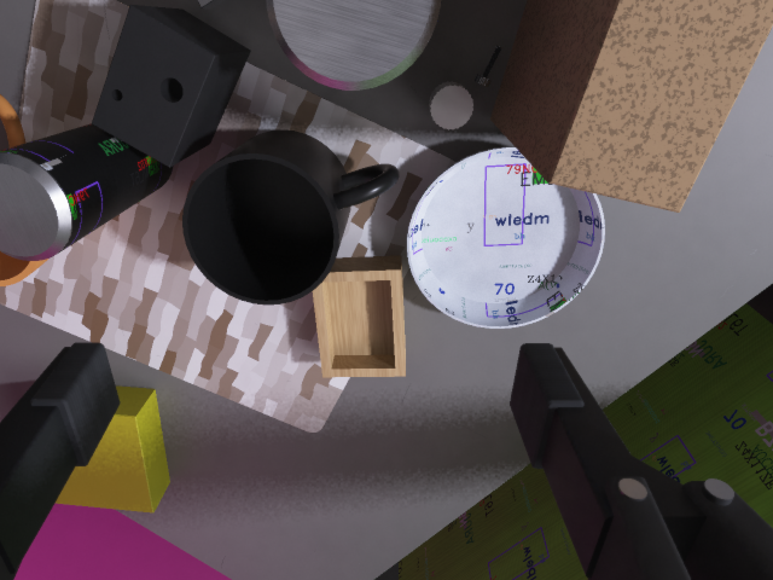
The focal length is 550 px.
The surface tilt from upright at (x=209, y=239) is 0°.
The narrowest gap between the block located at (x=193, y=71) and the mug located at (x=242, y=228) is 1.6 centimeters.
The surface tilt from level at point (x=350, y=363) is 88°.
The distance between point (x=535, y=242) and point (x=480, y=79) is 11.3 centimeters.
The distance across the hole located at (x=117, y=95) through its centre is 0.6 centimeters.
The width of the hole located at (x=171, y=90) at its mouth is 1.2 centimeters.
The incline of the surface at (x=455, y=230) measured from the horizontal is 0°.
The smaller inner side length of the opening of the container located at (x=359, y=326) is 4.7 centimeters.
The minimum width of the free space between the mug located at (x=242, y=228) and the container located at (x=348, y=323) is 0.4 centimeters.
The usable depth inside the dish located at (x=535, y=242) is 2.0 centimeters.
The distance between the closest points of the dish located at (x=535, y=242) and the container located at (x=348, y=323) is 0.6 centimeters.
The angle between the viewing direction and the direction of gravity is 25°.
